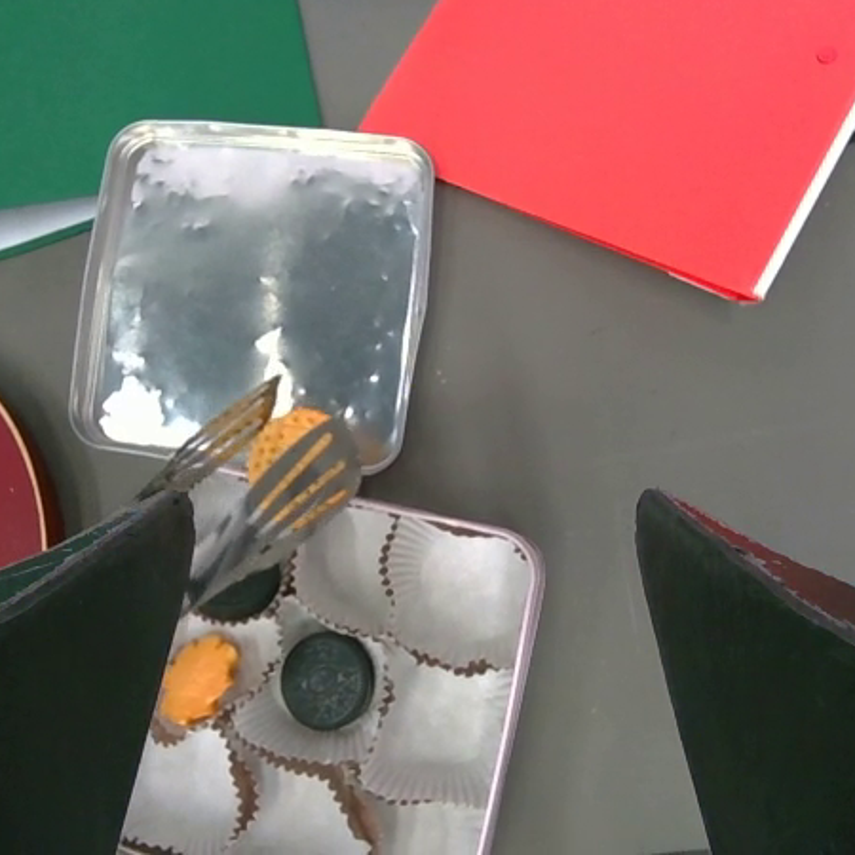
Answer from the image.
How far past the fingertips, in the pointing direction, is the lid at pixel column 261, row 251 (m)? 0.247
On which side, left or right, of the fingers is the lid at pixel column 261, row 251? left
